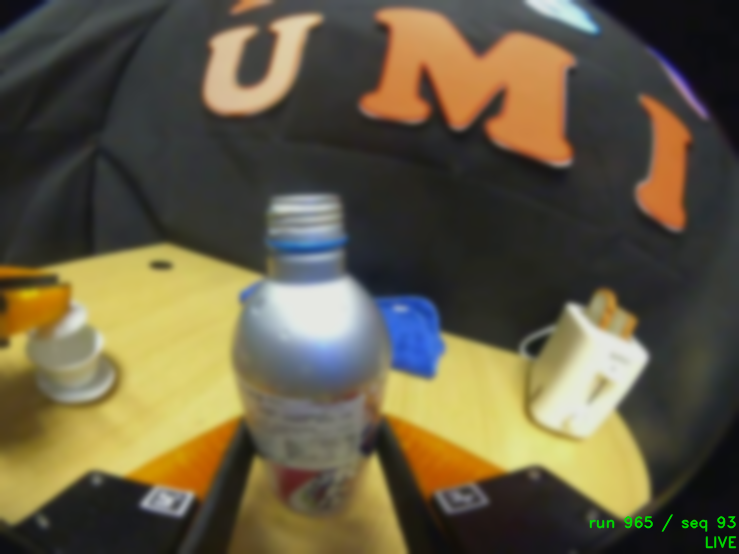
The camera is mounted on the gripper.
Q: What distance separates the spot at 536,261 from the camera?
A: Roughly 50.3 centimetres.
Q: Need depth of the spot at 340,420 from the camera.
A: Roughly 9.5 centimetres.
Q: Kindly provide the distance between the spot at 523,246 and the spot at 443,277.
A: Roughly 16.8 centimetres.
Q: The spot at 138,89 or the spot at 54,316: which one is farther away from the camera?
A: The spot at 138,89.
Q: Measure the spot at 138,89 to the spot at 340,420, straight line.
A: Roughly 104.5 centimetres.
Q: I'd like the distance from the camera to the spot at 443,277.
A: Roughly 56.3 centimetres.
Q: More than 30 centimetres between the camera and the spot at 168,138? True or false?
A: True.
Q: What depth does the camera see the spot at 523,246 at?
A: Roughly 50.1 centimetres.
